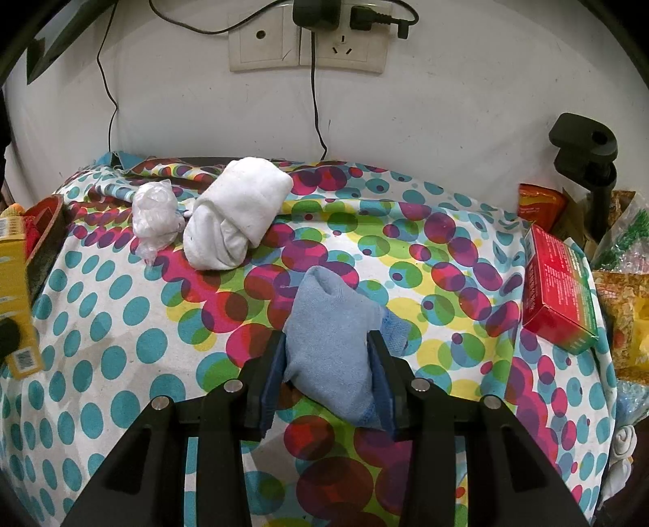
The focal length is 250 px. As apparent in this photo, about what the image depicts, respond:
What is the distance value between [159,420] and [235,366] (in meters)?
0.070

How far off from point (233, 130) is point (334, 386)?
0.310 meters

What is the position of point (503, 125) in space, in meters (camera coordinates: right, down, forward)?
(0.192, -0.161, 0.178)

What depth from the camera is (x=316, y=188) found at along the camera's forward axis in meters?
0.234

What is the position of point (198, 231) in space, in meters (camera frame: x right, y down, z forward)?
(-0.080, -0.028, 0.144)

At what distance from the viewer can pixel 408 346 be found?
0.445ft

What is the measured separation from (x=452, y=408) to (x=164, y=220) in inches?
8.48

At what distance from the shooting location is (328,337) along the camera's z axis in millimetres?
106

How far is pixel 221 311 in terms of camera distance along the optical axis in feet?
0.478

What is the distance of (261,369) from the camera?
3.38 inches

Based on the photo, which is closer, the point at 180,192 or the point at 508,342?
the point at 508,342

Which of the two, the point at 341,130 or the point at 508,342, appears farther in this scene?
the point at 341,130

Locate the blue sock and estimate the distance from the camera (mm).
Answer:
(329, 345), 105 mm

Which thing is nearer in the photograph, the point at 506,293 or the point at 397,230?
the point at 506,293

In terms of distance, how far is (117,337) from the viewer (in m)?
0.124

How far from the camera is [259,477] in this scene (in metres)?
0.086

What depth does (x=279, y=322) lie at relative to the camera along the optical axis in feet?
0.470

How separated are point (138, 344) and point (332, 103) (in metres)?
0.279
